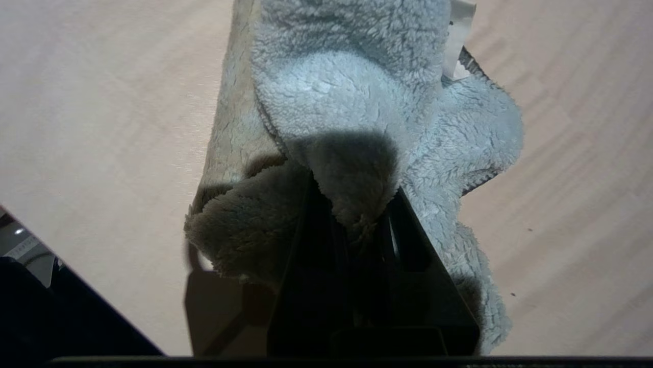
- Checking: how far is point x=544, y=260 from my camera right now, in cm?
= 15.6
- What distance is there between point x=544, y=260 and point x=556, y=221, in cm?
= 2.0
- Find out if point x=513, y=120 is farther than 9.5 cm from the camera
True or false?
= true
